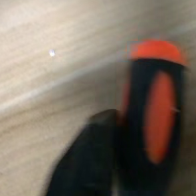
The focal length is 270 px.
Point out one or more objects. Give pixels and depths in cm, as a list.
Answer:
- screwdriver (150, 108): 9.7 cm

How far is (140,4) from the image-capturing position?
130 mm

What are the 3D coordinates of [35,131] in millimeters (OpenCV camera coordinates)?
(-28, 16, 128)

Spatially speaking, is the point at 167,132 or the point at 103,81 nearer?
the point at 167,132

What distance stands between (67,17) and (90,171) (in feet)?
0.29

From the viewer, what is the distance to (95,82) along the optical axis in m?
0.13

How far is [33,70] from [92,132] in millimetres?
61

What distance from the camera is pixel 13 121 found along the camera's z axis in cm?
13.2

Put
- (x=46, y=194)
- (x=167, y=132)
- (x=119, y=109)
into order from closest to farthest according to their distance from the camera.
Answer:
(x=46, y=194)
(x=167, y=132)
(x=119, y=109)

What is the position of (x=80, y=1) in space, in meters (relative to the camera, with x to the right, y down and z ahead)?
(-0.009, -0.050, 0.137)

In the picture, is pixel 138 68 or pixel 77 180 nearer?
pixel 77 180

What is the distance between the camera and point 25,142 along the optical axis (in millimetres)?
128

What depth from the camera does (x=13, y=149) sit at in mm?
129

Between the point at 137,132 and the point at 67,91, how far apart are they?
45 millimetres

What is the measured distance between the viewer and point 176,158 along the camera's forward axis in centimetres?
9.8

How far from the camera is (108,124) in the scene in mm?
95

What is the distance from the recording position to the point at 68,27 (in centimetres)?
13.6

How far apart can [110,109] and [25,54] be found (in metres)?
0.05
